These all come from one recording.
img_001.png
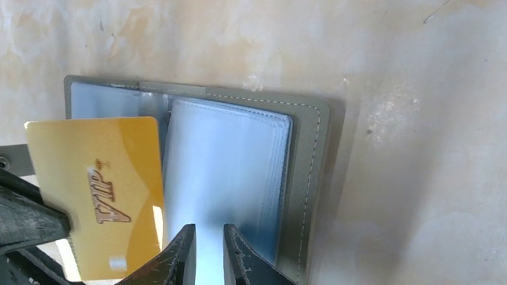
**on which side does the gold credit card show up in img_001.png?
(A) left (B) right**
A

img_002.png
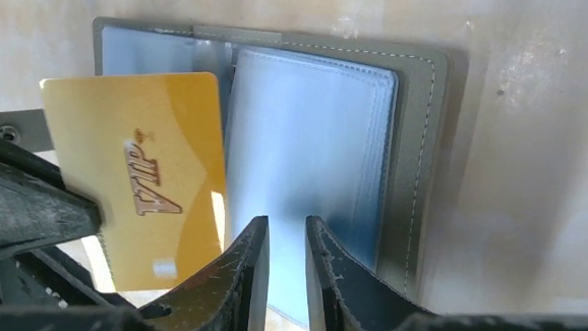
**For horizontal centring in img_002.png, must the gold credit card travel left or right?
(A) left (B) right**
B

